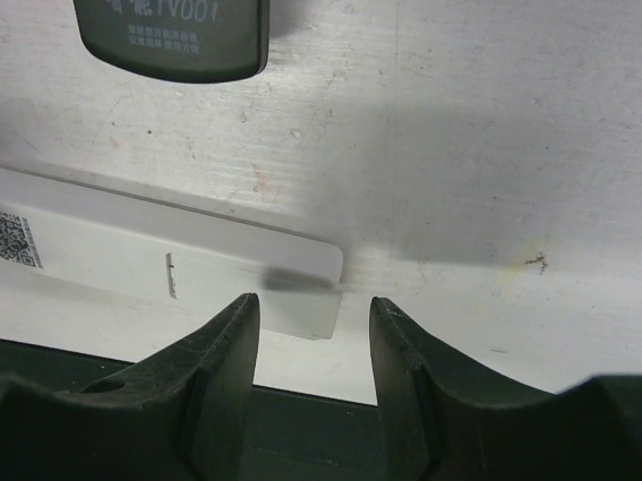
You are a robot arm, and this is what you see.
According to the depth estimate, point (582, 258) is 15.2 centimetres from the camera.
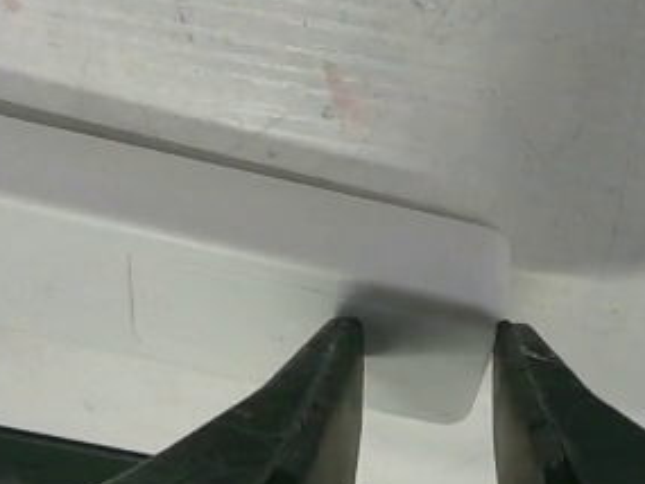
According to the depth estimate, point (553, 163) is 14.1 centimetres from the camera.
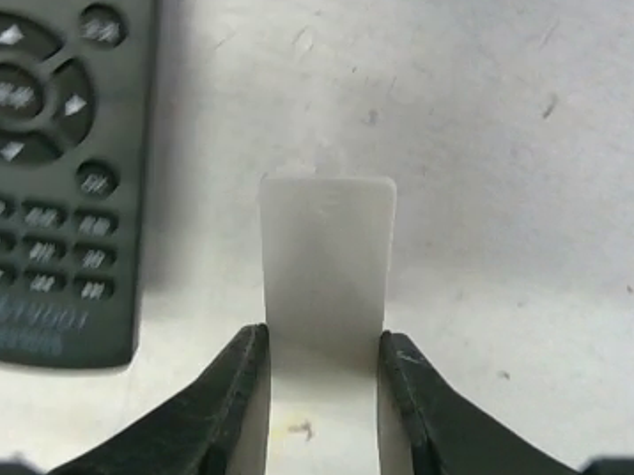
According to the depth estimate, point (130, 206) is 13.3 centimetres from the camera.
